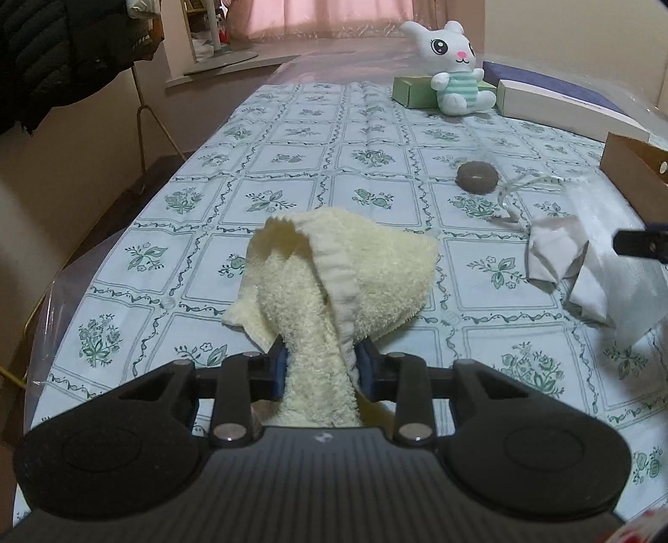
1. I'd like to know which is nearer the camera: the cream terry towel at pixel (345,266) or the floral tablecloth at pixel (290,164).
the cream terry towel
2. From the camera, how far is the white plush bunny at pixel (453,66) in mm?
402 mm
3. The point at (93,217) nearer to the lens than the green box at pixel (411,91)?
no
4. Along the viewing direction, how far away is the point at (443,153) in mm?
355 mm
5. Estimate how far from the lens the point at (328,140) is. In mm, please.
386 mm
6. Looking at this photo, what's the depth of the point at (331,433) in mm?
60 mm
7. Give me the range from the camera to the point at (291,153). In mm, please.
366 mm
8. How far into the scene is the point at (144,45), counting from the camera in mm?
632 mm
